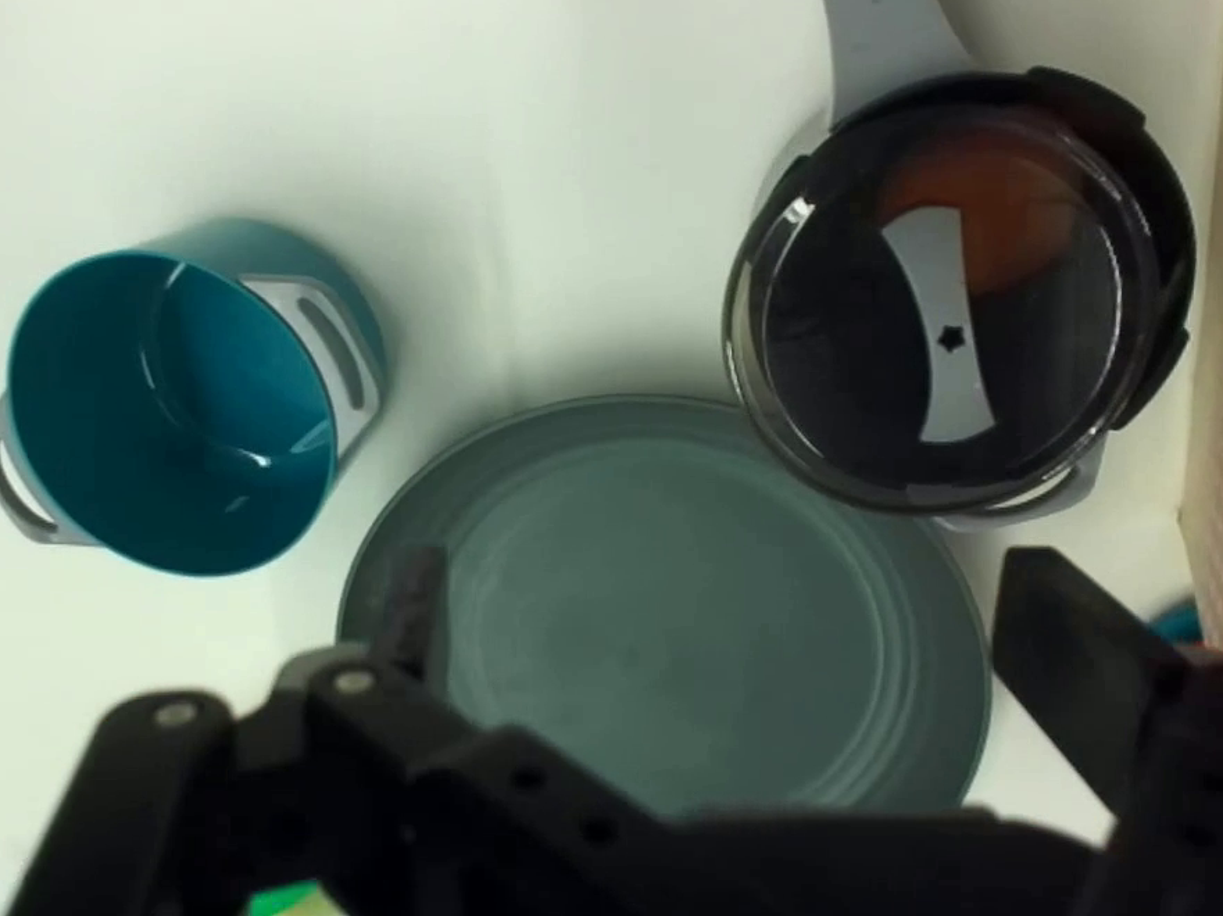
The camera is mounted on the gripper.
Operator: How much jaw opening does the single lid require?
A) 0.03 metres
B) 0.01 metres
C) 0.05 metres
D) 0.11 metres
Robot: D
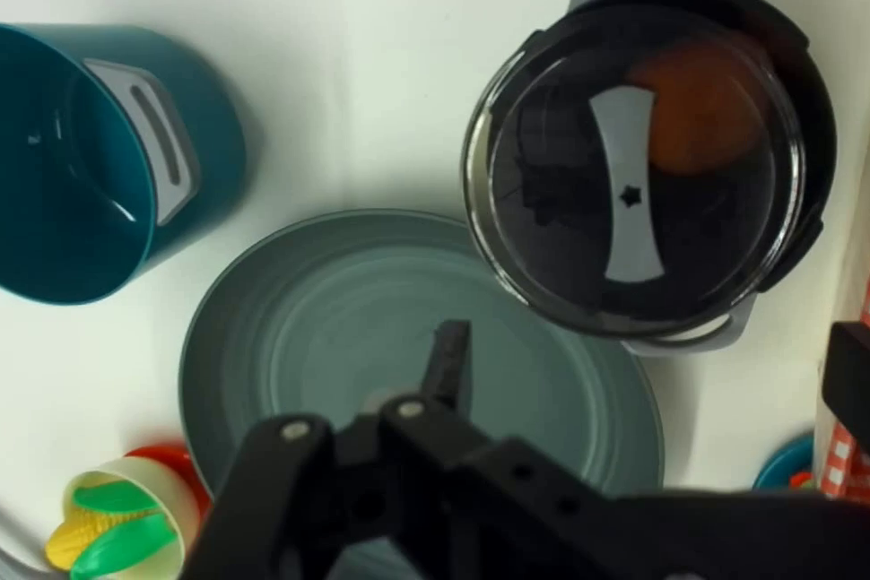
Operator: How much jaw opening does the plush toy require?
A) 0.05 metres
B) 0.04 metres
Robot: B
